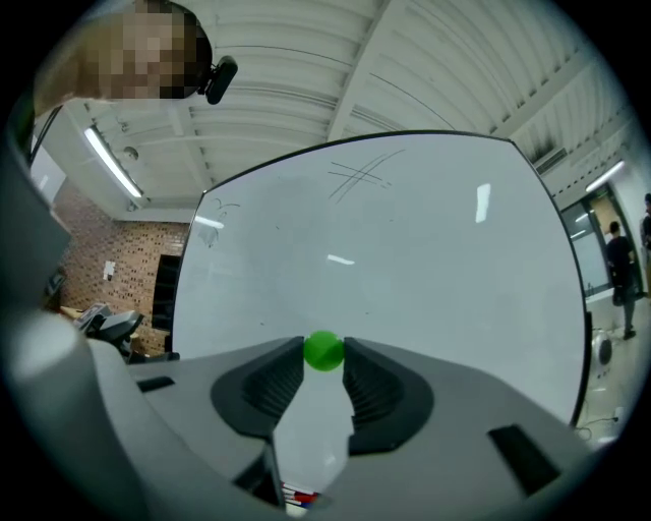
What's the 3D distance pixel (x=417, y=248) to pixel (x=195, y=252) in millimeters? Just the number.
596
Point to a small green magnet.
(x=326, y=350)
